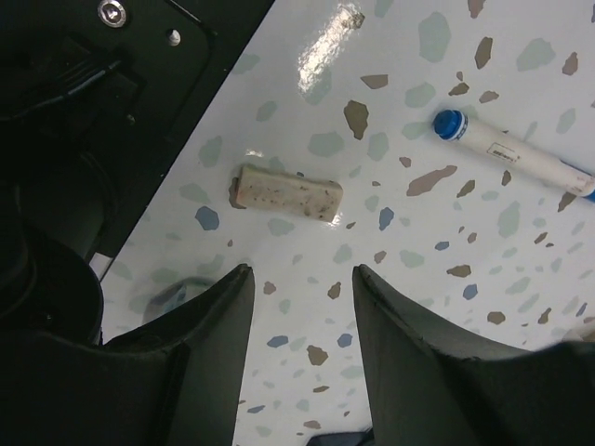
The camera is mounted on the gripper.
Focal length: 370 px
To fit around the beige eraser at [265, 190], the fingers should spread 1.9 centimetres.
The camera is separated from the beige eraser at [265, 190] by 18.4 centimetres.
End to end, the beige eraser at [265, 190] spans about 5.3 centimetres.
